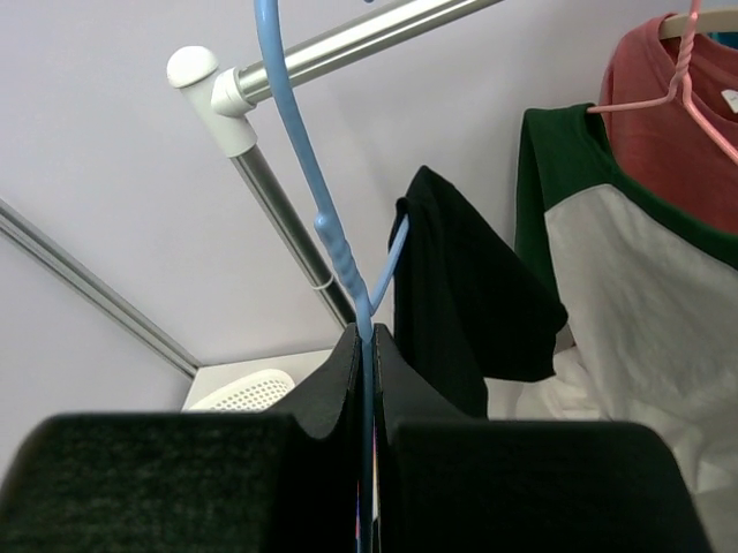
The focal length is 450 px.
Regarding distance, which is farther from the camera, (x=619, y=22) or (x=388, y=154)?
(x=388, y=154)

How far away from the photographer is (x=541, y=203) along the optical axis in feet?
1.623

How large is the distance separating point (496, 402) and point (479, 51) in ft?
1.502

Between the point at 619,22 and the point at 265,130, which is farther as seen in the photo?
the point at 265,130

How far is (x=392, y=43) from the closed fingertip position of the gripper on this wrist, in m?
0.169

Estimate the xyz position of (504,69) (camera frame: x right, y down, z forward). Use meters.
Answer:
(0.133, -0.215, 0.457)

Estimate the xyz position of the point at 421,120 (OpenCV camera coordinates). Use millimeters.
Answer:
(53, -179, 505)

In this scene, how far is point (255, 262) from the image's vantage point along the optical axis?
2.305ft

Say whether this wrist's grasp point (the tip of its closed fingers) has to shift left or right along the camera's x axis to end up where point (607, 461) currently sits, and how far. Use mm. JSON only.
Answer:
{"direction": "right", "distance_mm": 18}

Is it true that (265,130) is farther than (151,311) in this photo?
No

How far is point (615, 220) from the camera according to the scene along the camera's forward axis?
363mm

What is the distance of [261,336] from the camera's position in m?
0.856

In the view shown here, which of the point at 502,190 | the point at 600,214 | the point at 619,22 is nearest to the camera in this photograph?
the point at 600,214

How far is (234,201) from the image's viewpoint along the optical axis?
2.022ft

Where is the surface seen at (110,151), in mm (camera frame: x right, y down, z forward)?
(-342, -166, 578)

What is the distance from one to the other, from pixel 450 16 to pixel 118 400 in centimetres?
83.4

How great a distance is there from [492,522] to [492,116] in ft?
1.704

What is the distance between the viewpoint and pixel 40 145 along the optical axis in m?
0.581

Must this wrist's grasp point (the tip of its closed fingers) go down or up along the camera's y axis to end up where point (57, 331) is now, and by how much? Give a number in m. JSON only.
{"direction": "down", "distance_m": 0.067}

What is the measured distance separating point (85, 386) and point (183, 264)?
0.271 meters

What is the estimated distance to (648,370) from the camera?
409 mm

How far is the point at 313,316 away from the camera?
79.2 cm

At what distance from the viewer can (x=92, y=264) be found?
2.462 ft

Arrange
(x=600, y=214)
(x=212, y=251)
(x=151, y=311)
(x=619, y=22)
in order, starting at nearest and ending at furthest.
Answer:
(x=600, y=214) → (x=619, y=22) → (x=212, y=251) → (x=151, y=311)

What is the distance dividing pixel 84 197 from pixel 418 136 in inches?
19.04

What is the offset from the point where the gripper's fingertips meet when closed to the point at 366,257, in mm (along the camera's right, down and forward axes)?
(-11, -50, 523)

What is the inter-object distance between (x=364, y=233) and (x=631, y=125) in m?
0.342
